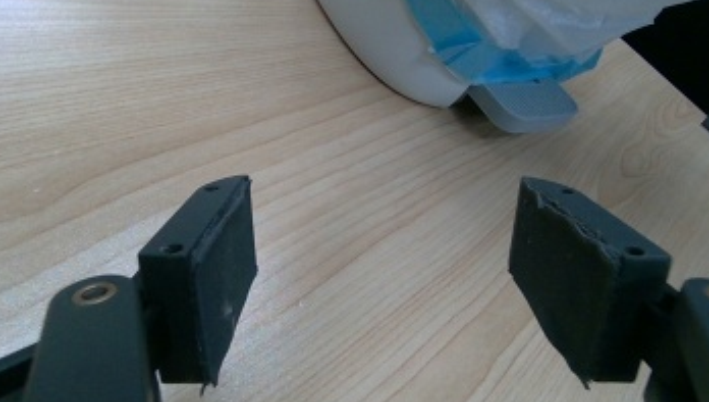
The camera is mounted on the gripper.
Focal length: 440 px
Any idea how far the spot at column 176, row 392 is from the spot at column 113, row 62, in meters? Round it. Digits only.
0.13
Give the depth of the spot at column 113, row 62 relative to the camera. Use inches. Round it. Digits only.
7
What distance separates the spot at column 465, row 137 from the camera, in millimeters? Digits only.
250
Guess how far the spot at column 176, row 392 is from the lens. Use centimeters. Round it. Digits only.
12
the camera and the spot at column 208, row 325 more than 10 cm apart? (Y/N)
N
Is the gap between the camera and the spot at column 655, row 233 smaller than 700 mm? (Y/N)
Y
